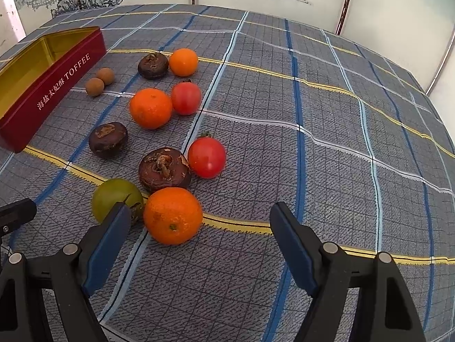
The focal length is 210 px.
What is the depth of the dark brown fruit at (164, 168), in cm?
16.0
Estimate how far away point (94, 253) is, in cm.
6.7
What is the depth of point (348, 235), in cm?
13.8
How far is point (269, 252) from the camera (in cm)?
13.3
